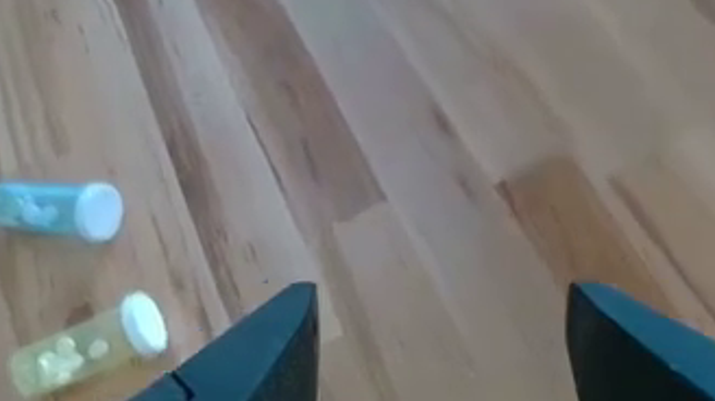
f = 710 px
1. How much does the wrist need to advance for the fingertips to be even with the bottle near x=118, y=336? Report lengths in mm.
167 mm
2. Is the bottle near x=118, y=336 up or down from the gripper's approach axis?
down
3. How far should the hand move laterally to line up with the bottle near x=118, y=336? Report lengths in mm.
left by 128 mm
